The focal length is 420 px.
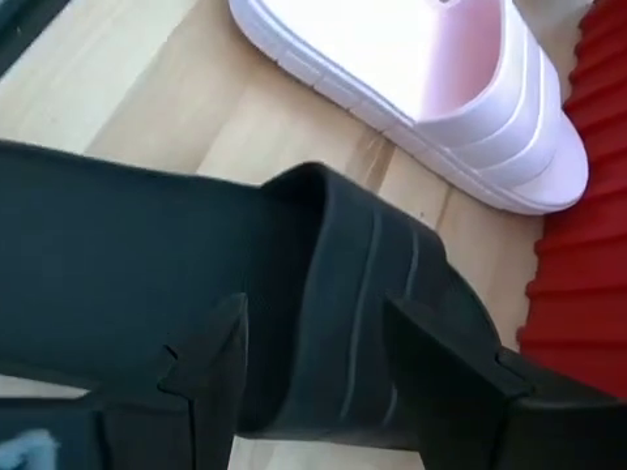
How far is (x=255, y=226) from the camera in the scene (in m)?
0.173

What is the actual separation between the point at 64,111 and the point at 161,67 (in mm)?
52

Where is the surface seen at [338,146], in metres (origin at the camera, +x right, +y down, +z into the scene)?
(0.014, -0.050, 0.244)

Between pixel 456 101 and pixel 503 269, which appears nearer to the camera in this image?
pixel 456 101

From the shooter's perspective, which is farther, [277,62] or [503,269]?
[503,269]

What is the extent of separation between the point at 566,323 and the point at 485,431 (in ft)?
0.737

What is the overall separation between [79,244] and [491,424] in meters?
0.143

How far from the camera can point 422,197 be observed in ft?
0.868

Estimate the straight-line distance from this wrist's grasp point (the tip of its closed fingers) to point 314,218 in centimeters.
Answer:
6.9

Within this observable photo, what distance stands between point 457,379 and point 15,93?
203mm

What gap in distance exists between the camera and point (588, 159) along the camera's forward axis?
0.980ft

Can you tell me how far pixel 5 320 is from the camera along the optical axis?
133 mm

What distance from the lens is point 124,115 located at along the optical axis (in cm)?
19.1

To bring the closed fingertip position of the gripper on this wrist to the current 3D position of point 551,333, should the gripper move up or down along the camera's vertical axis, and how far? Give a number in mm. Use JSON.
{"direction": "down", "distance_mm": 39}

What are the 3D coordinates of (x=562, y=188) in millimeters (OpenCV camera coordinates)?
(153, -29, 276)

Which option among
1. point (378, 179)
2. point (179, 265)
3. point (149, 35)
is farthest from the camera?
point (378, 179)

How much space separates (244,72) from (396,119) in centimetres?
8.7

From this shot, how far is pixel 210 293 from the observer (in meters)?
0.164

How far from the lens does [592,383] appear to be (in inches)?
8.86

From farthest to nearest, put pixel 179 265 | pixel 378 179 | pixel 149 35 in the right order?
pixel 378 179 → pixel 149 35 → pixel 179 265

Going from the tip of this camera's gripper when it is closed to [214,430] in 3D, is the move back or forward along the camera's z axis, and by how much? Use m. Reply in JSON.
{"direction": "back", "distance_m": 0.039}

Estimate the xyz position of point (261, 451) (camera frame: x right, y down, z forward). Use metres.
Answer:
(-0.024, 0.099, 0.190)

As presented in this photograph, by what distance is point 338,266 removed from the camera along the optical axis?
0.151m

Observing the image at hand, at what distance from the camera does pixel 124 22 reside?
0.656 feet

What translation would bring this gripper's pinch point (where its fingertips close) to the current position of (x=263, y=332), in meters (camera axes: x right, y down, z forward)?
(-0.019, 0.018, 0.048)

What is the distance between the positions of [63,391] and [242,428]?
0.075 m

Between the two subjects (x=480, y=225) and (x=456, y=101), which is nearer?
(x=456, y=101)
